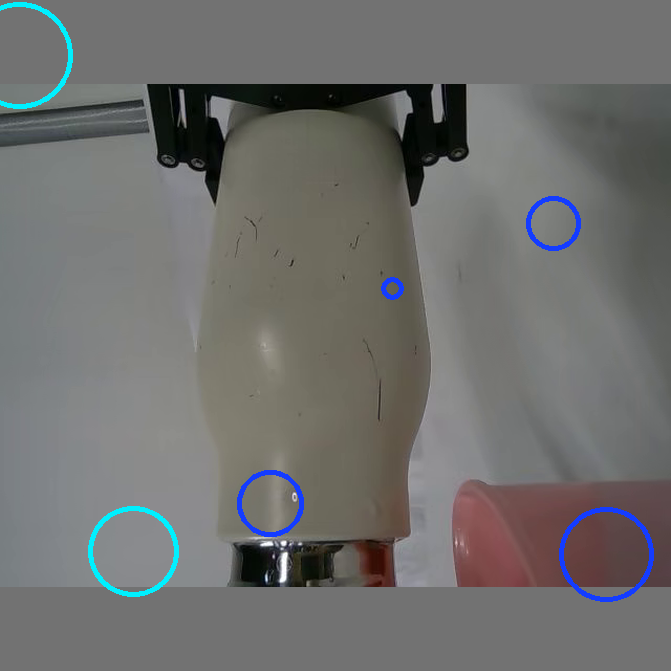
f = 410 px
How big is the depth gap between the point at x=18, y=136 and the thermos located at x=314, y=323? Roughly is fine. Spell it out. Fifty-seven centimetres.
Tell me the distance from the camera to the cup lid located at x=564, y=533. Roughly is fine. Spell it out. Eight centimetres.
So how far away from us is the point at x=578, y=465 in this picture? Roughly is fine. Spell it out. Twenty-one centimetres.
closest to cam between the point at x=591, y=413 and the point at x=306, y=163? The point at x=306, y=163.
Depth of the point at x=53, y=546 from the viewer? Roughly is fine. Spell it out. Sixty-two centimetres.
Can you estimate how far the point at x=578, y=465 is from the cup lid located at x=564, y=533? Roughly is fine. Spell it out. Sixteen centimetres.
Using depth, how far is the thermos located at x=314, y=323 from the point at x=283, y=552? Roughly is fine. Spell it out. Five centimetres.
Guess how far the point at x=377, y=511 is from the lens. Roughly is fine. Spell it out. Nine centimetres.
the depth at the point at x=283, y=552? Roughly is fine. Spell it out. Nine centimetres.
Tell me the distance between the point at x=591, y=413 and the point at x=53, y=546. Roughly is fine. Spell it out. Seventy-five centimetres.
